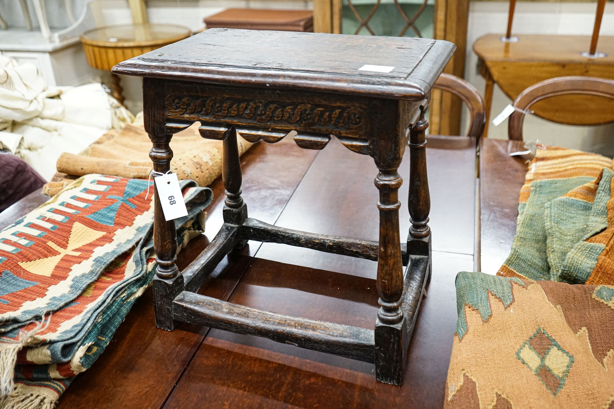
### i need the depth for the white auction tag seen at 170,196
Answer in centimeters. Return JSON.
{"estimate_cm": 118.8}

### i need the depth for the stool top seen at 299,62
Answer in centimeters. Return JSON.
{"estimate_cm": 110.8}

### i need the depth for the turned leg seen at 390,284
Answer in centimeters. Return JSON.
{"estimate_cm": 111.4}

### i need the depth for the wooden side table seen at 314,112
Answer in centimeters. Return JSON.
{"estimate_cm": 107.8}

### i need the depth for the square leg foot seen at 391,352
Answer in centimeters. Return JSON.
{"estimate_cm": 114.2}

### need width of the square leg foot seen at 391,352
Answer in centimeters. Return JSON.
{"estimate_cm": 4.5}

